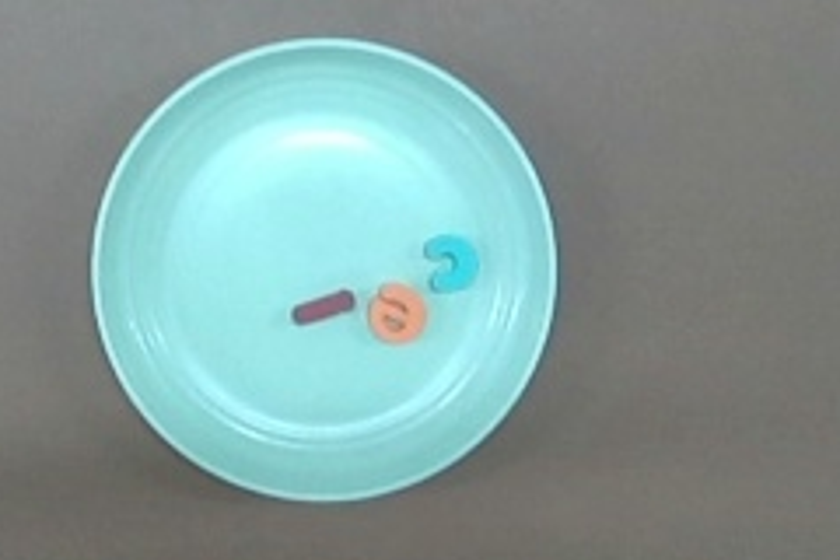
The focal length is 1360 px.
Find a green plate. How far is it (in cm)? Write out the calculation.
Position in the image: (323, 274)
Edge pixels: (92, 271), (554, 271)
Size in pixels = 554 - 92 = 462 px
Real size ≈ 19.7 cm
Depth = focal length * real size / size in pixels = 1360 * 19.7 / 462 = 58.0 cm
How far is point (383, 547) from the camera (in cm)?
61.1
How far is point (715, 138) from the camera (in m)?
0.60
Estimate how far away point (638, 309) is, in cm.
60.6
